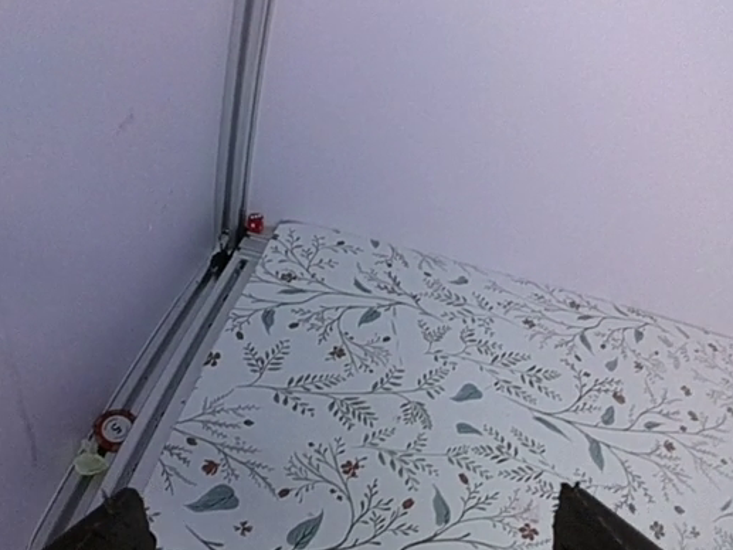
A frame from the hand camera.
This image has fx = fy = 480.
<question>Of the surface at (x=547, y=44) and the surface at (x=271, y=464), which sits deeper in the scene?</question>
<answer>The surface at (x=547, y=44)</answer>
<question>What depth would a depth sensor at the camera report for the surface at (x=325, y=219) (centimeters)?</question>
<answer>Roughly 56.3 centimetres</answer>
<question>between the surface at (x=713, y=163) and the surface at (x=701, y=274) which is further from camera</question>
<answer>The surface at (x=701, y=274)</answer>
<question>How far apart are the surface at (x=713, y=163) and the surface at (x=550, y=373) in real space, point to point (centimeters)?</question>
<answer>Roughly 32.2 centimetres</answer>
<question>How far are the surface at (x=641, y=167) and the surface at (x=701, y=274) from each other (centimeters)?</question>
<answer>Roughly 19.0 centimetres</answer>
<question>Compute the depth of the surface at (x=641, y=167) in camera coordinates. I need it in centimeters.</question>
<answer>Roughly 47.9 centimetres</answer>
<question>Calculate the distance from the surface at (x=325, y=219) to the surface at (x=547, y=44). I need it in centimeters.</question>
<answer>Roughly 31.5 centimetres</answer>
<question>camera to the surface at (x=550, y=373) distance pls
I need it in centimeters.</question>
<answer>Roughly 44.6 centimetres</answer>
